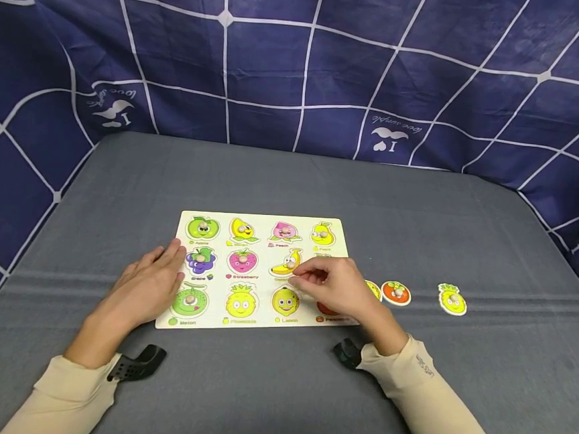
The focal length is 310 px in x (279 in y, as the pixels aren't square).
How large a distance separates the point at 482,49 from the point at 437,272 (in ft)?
1.440

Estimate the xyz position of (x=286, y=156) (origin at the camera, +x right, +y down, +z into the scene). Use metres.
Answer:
(-0.006, -0.157, 0.718)

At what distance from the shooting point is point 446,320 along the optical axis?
507 mm

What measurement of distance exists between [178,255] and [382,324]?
31.9 cm

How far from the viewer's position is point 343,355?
0.421 metres

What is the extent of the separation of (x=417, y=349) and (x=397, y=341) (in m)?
0.029

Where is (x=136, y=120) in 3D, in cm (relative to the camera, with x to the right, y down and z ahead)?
(-32.3, -22.5, 66.2)

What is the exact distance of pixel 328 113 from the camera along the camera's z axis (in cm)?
66.0

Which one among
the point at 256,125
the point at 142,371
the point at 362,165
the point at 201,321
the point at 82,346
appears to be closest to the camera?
the point at 82,346

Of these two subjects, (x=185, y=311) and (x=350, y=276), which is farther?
(x=185, y=311)

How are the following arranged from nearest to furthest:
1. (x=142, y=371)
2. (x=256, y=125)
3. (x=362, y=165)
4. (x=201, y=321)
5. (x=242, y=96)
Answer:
1. (x=142, y=371)
2. (x=201, y=321)
3. (x=242, y=96)
4. (x=256, y=125)
5. (x=362, y=165)

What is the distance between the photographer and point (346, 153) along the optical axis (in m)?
0.742

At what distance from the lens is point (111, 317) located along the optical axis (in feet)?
1.187

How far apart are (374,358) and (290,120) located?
499 mm

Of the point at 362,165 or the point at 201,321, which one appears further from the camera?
the point at 362,165

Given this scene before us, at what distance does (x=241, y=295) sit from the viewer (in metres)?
0.482

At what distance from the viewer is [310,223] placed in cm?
58.9

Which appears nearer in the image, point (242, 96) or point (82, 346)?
point (82, 346)

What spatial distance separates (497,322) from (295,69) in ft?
2.017

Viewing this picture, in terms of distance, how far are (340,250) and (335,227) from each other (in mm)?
57

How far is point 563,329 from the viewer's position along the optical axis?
52.5 centimetres

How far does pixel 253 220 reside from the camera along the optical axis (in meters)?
0.574

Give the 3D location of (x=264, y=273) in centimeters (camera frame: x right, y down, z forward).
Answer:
(-4.0, 10.2, 50.7)
